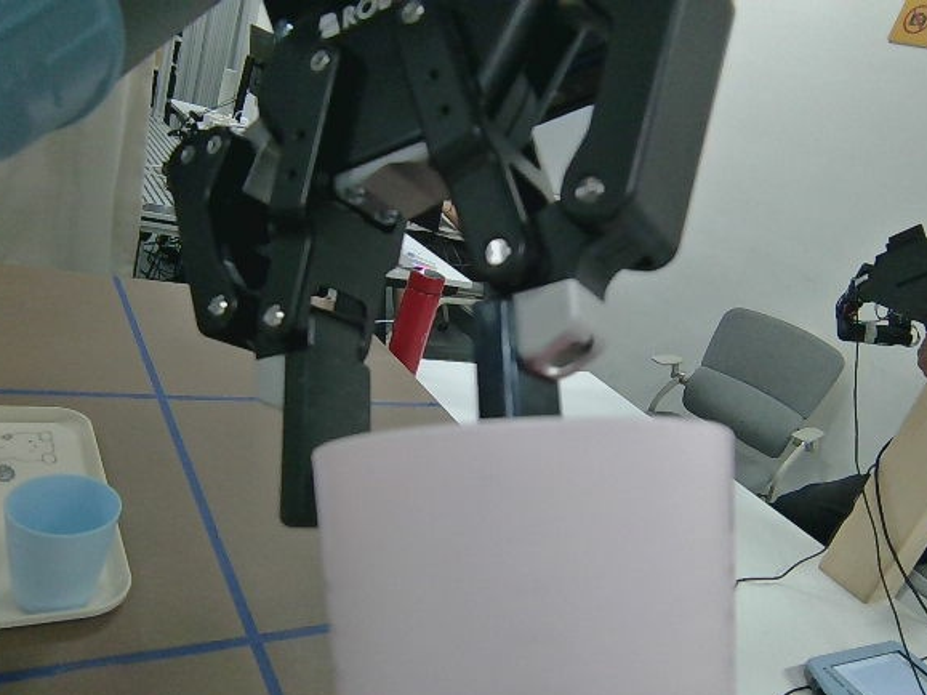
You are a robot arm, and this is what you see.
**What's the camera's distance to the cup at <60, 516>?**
about 56.5 centimetres

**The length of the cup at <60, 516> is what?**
about 9.9 centimetres

